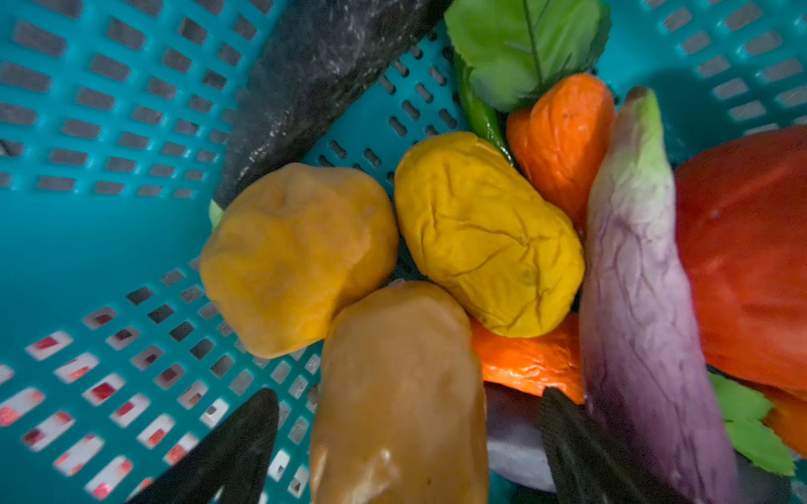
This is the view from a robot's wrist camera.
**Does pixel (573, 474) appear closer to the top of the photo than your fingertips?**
No.

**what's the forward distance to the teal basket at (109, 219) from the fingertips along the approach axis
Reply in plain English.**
About 4.2 centimetres along the axis.

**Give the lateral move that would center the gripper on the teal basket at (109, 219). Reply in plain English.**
From here, 11.4 centimetres to the left.

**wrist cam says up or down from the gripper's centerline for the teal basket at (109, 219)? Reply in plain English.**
Go up to aim at the teal basket at (109, 219).

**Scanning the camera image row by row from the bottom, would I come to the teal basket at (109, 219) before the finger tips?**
No.

